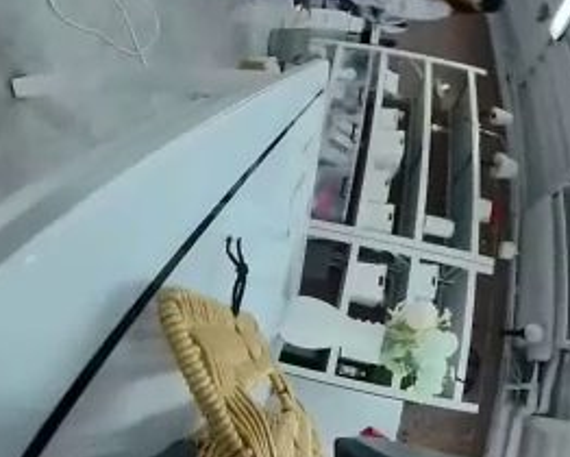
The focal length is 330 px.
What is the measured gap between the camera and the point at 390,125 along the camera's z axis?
2.75 metres

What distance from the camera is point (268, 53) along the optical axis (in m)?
2.86

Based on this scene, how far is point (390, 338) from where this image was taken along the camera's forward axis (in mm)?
586

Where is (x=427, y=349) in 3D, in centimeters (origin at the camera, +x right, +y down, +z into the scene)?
(25.4, 20.6, 52.7)

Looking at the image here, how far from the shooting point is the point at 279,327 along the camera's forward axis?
1.960 ft

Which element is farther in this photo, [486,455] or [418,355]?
[486,455]

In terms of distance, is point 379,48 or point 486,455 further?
point 379,48

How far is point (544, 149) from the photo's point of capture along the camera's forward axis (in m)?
3.05

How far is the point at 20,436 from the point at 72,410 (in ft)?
0.07

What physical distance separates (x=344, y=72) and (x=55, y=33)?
8.875 feet

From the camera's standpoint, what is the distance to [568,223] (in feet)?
7.12

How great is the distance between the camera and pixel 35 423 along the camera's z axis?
71mm

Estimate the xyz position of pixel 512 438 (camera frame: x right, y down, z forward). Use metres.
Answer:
(1.734, 1.497, 1.864)

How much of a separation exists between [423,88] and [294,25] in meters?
1.42

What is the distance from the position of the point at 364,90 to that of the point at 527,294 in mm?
2296

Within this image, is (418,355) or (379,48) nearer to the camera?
(418,355)

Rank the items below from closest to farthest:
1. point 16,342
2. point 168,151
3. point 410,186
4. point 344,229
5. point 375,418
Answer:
point 16,342 < point 168,151 < point 375,418 < point 344,229 < point 410,186

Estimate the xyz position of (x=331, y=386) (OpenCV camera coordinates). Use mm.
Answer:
(307, 997, 1920)

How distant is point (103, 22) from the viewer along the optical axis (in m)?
0.96

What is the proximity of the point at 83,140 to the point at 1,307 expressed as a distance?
1.12 metres

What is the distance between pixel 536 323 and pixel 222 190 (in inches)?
116.22

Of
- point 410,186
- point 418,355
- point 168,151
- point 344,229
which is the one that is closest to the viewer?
point 168,151

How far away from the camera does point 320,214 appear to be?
7.909 ft
